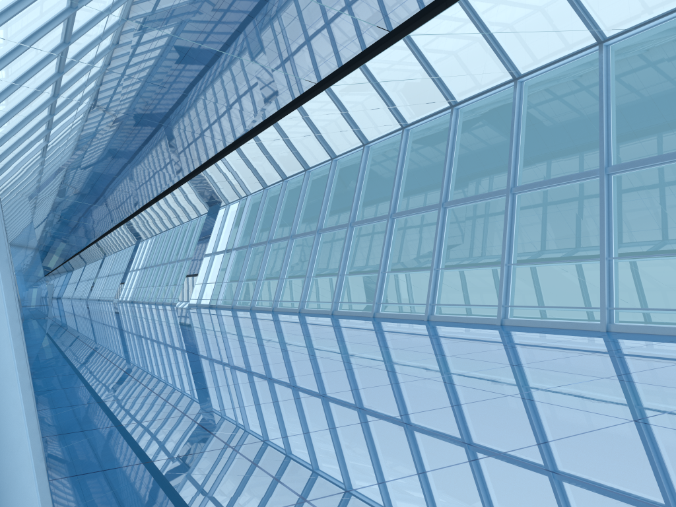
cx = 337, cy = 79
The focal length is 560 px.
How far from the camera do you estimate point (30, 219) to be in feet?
68.0

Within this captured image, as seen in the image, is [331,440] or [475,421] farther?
[475,421]

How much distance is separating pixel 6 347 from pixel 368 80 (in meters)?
7.44

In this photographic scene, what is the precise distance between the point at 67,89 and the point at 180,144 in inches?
114

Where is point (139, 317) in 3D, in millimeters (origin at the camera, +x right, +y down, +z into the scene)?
(-6076, 7305, 17118)

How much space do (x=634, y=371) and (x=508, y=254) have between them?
5.22 metres

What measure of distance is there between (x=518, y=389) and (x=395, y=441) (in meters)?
1.61

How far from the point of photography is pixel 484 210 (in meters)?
47.9

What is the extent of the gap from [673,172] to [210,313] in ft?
174

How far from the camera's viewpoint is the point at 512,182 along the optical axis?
407 inches

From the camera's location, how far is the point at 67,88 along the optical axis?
9817mm

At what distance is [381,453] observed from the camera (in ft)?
9.06

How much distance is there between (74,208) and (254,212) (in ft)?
67.8

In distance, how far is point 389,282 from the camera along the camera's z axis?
39.2 m

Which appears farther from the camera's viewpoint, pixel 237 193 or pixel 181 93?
pixel 237 193

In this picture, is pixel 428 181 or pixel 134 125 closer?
pixel 134 125

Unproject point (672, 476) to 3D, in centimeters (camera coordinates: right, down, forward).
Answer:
(137, 163, 229)

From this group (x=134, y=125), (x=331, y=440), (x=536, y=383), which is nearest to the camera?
(x=331, y=440)

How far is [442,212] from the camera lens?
1184cm

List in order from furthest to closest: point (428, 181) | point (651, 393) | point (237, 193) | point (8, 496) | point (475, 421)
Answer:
point (428, 181)
point (237, 193)
point (651, 393)
point (475, 421)
point (8, 496)

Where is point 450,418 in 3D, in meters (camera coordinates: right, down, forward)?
(0.68, 2.05, 3.38)

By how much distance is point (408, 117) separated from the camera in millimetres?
12962

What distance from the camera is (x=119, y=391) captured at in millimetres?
4791
